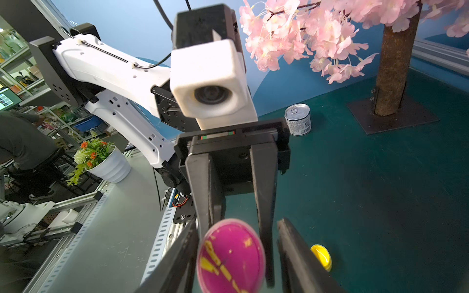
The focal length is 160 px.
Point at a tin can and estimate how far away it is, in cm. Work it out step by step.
Pixel: (297, 112)
Endpoints: (296, 104), (298, 135)
Size in pixels = √((298 − 296)² + (135 − 104)²) = 31 px
Real size ≈ 9.8 cm
Distance = focal length × real size / size in pixels = 160 × 9.8 / 31 = 50.6 cm
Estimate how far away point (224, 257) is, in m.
0.075
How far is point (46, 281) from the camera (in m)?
0.502
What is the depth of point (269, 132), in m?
0.140
